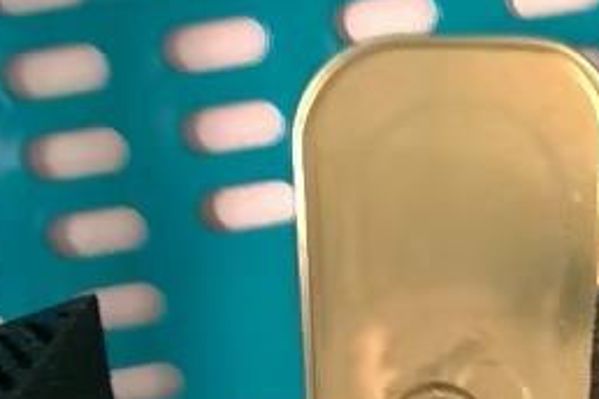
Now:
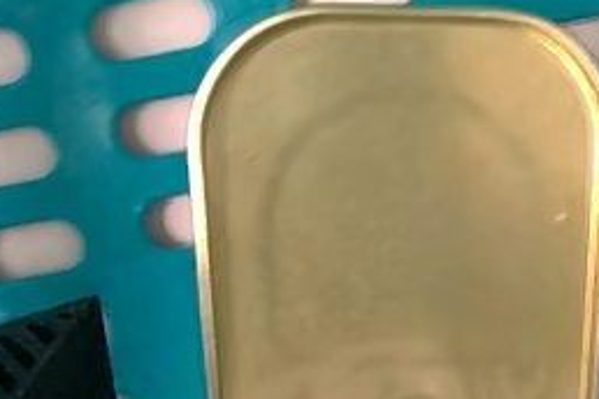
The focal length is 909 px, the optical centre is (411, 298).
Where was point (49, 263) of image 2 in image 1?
[116, 244]
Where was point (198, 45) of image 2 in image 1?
[254, 62]
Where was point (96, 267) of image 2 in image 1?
[156, 249]
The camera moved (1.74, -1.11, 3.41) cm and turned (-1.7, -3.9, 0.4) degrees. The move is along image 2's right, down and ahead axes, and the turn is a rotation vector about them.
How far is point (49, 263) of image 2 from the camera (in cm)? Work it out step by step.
In image 1: (116, 244)
Lens distortion: small
Without the rotation = (116, 244) rotated by (1.7, 3.9, -0.4) degrees = (182, 220)
Parallax in x = 182 − 49 = 133 px
Pixels from centre = 182 − 411 = -229 px
Depth = (focal length × move right − pixels from centre × move ahead) ÷ parallax = (909 × 1.74 − (-229) × 3.41) ÷ 133 = (1581.66 − (-780.89)) ÷ 133 = 2362.55 ÷ 133 = 17.8 cm
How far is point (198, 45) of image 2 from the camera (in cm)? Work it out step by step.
In image 1: (254, 62)
Lens distortion: small
Without the rotation = (254, 62) rotated by (1.7, 3.9, -0.4) degrees = (314, 36)
Parallax in x = 314 − 198 = 116 px
Pixels from centre = 314 − 411 = -97 px
Depth = (focal length × move right − pixels from centre × move ahead) ÷ parallax = (909 × 1.74 − (-97) × 3.41) ÷ 116 = (1581.66 − (-330.77)) ÷ 116 = 1912.43 ÷ 116 = 16.5 cm
